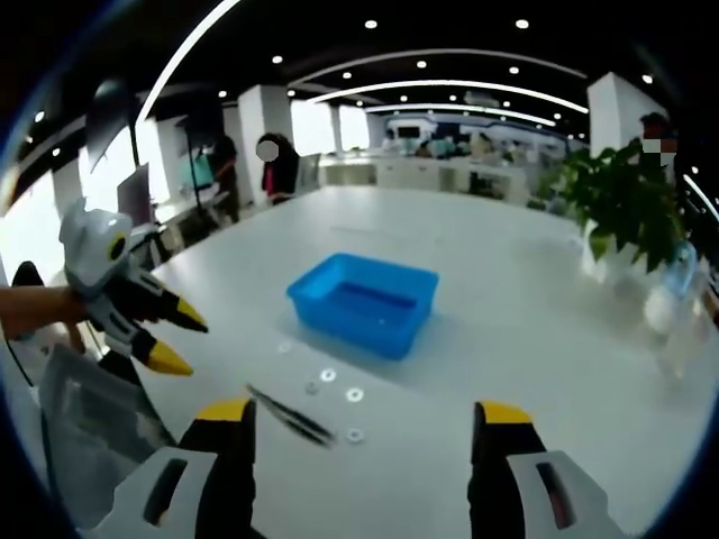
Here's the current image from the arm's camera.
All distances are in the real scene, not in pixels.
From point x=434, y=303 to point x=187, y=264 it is 0.643m.
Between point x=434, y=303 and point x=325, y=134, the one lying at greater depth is point x=325, y=134.
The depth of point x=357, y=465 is 0.164m.
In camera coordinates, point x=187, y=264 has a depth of 0.543m.
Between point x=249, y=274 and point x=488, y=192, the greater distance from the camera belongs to point x=488, y=192.
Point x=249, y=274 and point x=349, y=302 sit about 0.244m from each other.
